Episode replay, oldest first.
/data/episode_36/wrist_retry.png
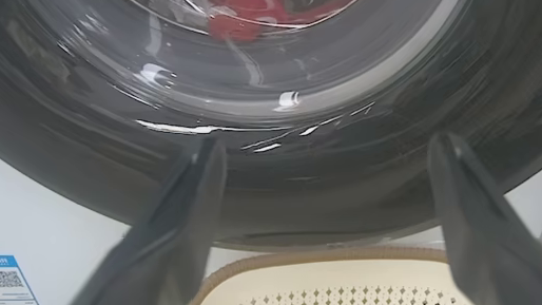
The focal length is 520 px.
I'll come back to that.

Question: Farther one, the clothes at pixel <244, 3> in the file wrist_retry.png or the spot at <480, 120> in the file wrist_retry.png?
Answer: the clothes at pixel <244, 3> in the file wrist_retry.png

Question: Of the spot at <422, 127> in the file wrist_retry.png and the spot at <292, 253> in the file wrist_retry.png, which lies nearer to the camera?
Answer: the spot at <422, 127> in the file wrist_retry.png

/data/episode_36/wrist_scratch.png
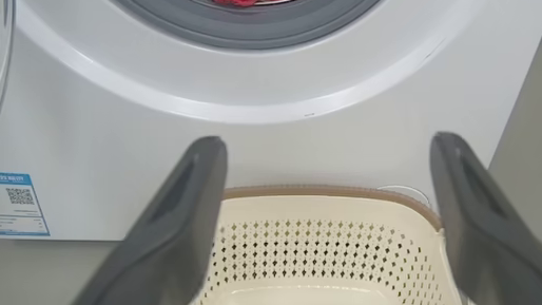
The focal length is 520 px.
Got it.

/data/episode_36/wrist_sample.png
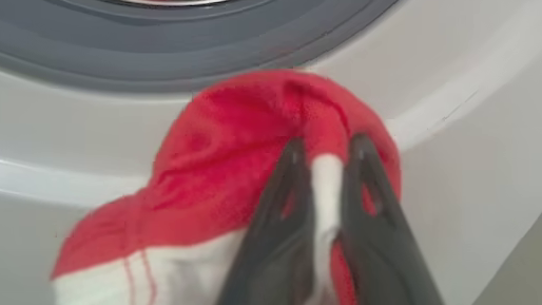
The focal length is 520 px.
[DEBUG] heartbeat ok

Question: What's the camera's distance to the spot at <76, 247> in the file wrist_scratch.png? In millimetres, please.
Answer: 691 mm

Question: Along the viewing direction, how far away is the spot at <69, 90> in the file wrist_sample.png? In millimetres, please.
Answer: 290 mm

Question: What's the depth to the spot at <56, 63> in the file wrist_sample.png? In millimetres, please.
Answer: 278 mm

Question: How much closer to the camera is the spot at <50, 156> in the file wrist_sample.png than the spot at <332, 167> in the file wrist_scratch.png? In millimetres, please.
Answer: 257 mm

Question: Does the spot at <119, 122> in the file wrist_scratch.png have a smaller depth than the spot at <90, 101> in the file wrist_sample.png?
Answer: nope

